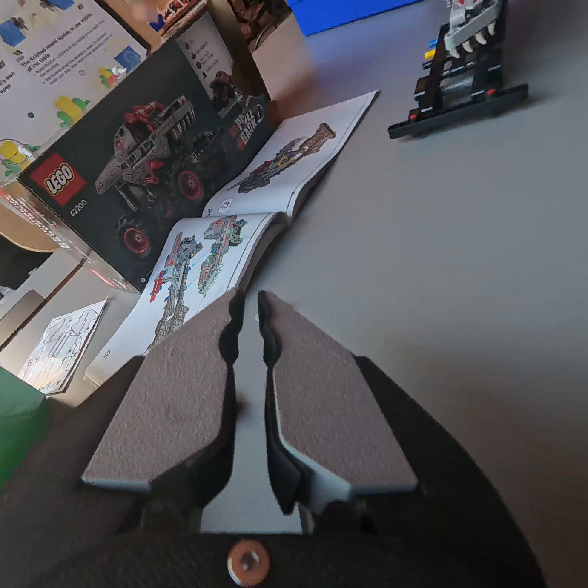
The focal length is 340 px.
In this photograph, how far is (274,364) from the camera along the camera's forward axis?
100 millimetres

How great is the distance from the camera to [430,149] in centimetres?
28.4

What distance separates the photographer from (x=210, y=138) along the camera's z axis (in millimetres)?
376

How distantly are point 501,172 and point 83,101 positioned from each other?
1.469 ft

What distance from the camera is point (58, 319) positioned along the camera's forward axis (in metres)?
0.39

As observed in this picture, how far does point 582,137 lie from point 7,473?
39.0cm

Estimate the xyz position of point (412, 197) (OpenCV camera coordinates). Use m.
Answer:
(0.079, -0.064, 0.256)

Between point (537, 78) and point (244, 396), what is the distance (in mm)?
304

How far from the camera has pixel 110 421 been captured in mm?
69

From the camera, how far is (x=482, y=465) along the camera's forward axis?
0.445 ft

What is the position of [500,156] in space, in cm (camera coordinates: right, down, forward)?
(12.8, -8.5, 24.6)

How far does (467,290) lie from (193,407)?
0.528 feet

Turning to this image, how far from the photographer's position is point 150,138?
32.1 cm

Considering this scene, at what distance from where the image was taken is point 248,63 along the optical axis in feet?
1.59

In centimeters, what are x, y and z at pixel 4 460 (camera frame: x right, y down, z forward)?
(-18.0, 10.3, 18.2)

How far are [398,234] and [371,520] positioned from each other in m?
0.20

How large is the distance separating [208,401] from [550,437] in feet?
0.43

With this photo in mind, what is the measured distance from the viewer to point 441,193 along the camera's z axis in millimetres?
246
